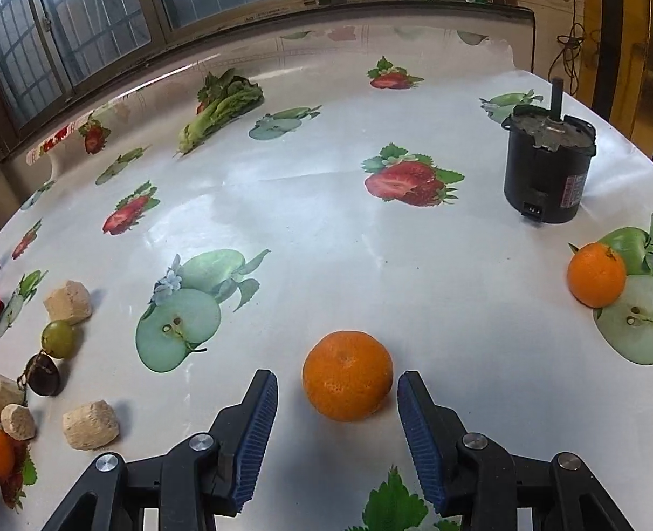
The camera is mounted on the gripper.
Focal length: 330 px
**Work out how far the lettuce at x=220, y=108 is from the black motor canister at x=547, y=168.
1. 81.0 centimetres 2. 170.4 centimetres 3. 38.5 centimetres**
3

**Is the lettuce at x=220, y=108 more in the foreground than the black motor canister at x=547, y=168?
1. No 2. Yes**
1

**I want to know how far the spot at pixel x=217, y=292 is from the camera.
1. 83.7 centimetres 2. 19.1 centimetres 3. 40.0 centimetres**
2

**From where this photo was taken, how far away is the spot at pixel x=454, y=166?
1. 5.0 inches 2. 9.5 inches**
2

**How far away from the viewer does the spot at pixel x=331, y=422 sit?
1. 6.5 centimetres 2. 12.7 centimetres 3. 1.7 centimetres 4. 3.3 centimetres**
2

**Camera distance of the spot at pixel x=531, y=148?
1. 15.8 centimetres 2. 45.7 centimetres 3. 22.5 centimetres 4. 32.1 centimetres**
1

